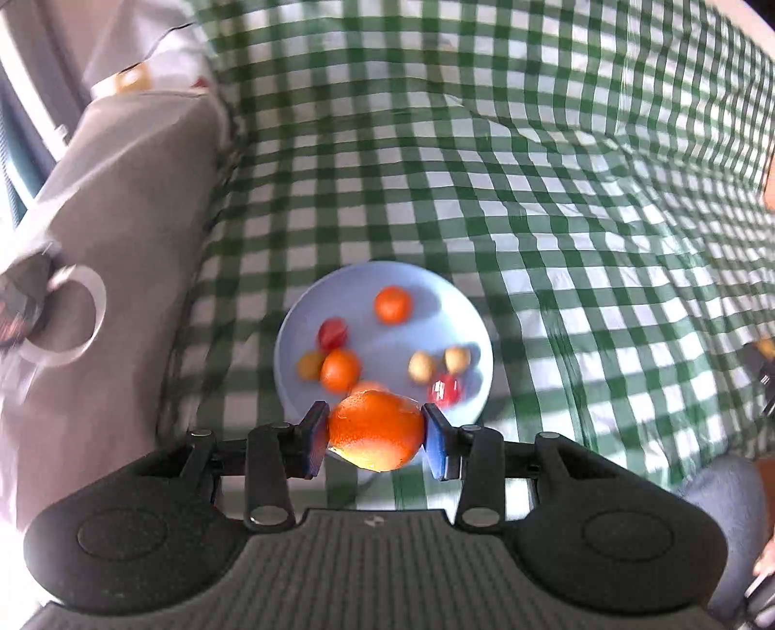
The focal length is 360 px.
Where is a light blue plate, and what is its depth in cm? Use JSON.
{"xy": [445, 320], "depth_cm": 35.3}
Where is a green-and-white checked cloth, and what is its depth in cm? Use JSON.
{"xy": [571, 160], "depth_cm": 49.3}
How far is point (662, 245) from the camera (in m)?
0.416
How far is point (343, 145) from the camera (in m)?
0.494
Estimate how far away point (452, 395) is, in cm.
30.1
